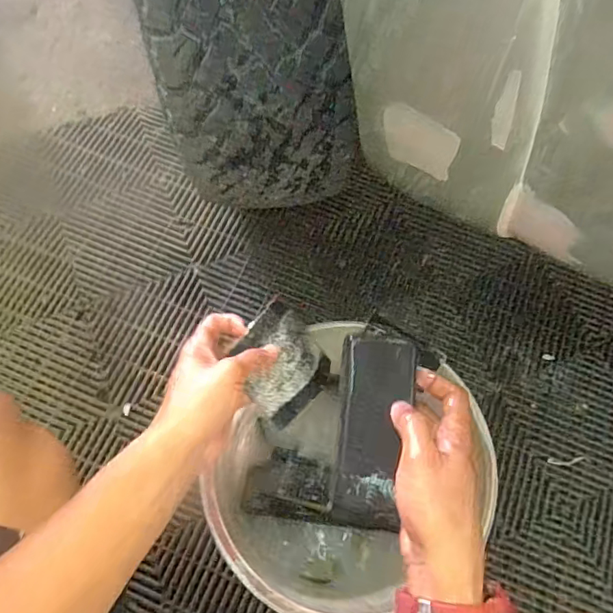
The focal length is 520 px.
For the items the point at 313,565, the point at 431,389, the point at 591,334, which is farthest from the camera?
the point at 591,334

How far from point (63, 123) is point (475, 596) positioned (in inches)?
42.38

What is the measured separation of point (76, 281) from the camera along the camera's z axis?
2.992 feet

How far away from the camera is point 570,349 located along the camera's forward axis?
0.906 metres

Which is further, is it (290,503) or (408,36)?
(290,503)

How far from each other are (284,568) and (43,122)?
0.937 metres

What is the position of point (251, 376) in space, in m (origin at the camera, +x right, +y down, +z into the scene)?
(-0.051, 0.064, 0.476)

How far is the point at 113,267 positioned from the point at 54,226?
0.145 m

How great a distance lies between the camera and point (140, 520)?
14.50 inches

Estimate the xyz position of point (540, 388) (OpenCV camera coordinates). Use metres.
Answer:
(0.395, 0.139, 0.877)

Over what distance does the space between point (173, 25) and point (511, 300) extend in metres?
0.704

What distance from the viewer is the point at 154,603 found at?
0.730m

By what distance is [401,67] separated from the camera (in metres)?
0.369

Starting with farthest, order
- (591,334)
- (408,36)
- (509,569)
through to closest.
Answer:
1. (591,334)
2. (509,569)
3. (408,36)

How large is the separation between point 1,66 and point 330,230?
30.70 inches

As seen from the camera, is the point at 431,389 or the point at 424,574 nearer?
the point at 424,574

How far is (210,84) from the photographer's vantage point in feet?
1.719

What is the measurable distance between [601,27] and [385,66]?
145 mm

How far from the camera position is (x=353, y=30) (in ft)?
1.242

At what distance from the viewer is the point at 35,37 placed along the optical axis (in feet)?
3.714

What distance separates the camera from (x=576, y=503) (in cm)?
80.4

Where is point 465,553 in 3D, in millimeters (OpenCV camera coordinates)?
(104, 161, 338)

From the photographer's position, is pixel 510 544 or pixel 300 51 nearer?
pixel 300 51
